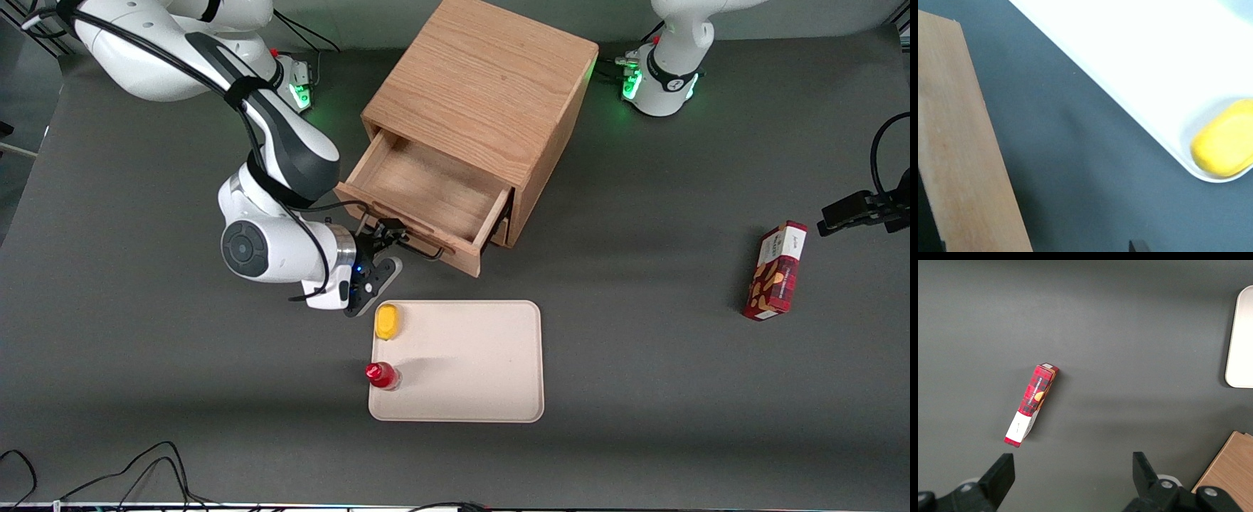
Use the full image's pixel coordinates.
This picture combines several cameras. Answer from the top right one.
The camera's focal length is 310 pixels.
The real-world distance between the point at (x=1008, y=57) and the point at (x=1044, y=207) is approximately 0.203 m.
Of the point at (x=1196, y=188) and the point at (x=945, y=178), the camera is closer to the point at (x=945, y=178).
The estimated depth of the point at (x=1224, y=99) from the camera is 0.320 m.
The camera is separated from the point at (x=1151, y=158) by 0.350 m.
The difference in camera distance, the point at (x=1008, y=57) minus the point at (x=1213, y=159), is 0.111 m.
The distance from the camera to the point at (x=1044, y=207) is 0.404 m.
